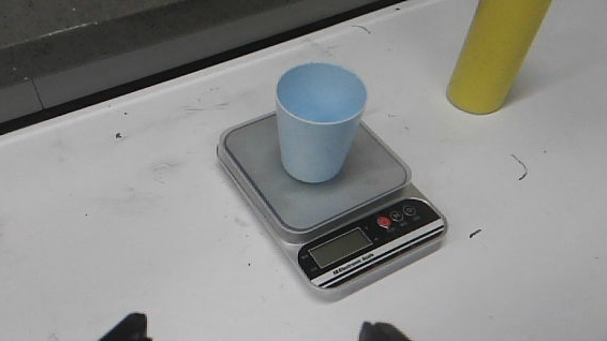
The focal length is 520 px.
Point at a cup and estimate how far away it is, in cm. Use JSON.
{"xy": [320, 95], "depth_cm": 46.4}
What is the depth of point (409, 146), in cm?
56.4
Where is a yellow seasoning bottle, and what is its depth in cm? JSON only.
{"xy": [505, 26], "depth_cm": 50.9}
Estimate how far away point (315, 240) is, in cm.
45.9
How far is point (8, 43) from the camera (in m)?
0.498
